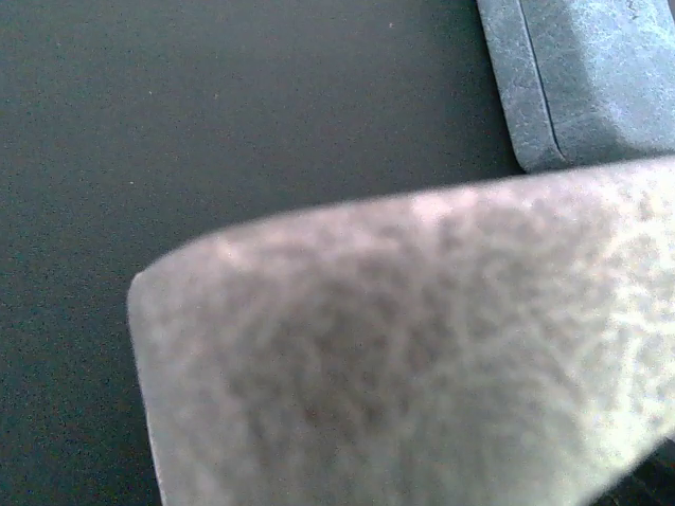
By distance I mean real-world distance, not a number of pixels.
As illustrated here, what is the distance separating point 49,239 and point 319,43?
0.089 m

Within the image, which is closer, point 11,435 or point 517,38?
point 11,435

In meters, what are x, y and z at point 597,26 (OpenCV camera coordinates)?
(0.081, -0.070, 0.128)

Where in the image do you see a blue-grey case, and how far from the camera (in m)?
(593, 73), 0.123 m

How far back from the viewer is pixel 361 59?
0.421ft

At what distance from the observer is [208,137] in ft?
0.333

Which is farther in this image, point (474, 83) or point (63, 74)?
point (474, 83)

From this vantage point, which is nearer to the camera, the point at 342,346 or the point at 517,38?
the point at 342,346

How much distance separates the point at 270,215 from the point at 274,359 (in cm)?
4.5

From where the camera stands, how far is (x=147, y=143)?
0.311 feet

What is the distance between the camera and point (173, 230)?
0.093m

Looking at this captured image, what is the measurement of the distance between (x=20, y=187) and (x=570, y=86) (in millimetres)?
149

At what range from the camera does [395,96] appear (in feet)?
0.430

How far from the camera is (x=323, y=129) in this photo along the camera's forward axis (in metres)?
0.117

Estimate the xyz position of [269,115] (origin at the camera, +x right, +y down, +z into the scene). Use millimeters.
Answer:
(-18, -36, 110)

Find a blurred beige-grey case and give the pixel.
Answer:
(423, 369)

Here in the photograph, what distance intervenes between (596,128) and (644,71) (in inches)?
1.37

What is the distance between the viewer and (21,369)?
7.6 cm

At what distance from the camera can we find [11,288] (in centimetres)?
7.8
